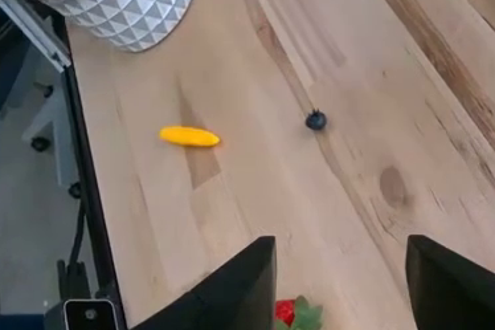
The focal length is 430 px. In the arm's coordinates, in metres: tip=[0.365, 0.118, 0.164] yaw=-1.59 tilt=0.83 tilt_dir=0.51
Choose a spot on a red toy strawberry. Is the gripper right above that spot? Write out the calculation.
Red toy strawberry: pixel (295, 316)
Going straight down, the gripper lands at: (461, 294)
Gap right in the image ~ -0.097 m
Gap up in the image ~ -0.012 m
Image right, in the arm's axes = (cos(yaw), sin(yaw)) = (cos(-1.59), sin(-1.59)) = (-0.019, -1.000)
Image up, in the arm's axes = (-sin(yaw), cos(yaw)) = (1.000, -0.019)
Move = gap right * image right + gap up * image up = -0.097 * (-0.019, -1.000) + (-0.012) * (1.000, -0.019) = (-0.010, 0.097) m
Target = tip + move = (0.365, 0.118) + (-0.010, 0.097) = (0.355, 0.215) m
Length of the move = sqrt((-0.010)**2 + 0.097**2) = 0.098 m
Lined up (within 0.02 m)? 0.098 >= 0.02, so no
